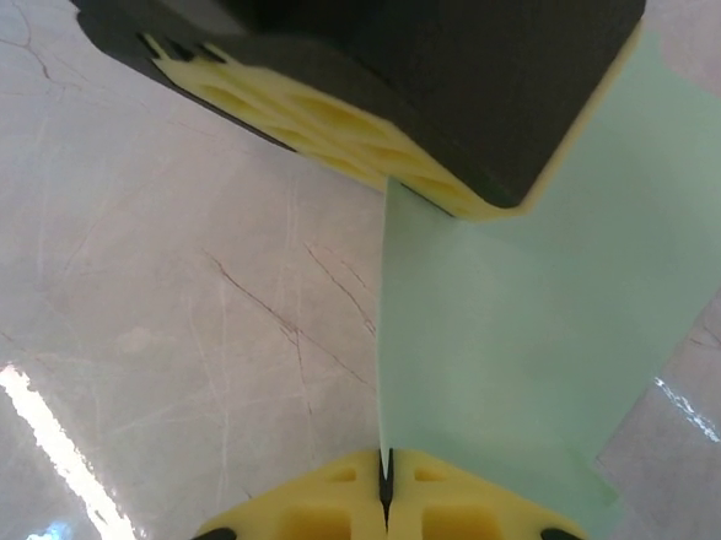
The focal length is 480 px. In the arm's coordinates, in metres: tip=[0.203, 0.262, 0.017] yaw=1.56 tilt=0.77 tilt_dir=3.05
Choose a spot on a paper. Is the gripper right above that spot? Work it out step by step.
Paper: at (526, 330)
Spot straight below the gripper: (383, 475)
Gap right in the image ≈ 0.034 m
Gap up in the image ≈ 0.031 m
Image right, in the arm's axes = (cos(yaw), sin(yaw)) = (cos(1.56), sin(1.56)) = (0.011, 1.000)
Image up, in the arm's axes = (-sin(yaw), cos(yaw)) = (-1.000, 0.011)
Move = gap right · image right + gap up · image up = 0.034 · (0.011, 1.000) + 0.031 · (-1.000, 0.011) = (-0.031, 0.034) m
Goal = tip + move = (0.203, 0.262) + (-0.031, 0.034) = (0.172, 0.296) m
Distance to move = √((-0.031)² + 0.034²) = 0.046 m
Lined up (within 0.02 m)? 0.046 ≥ 0.02, so no
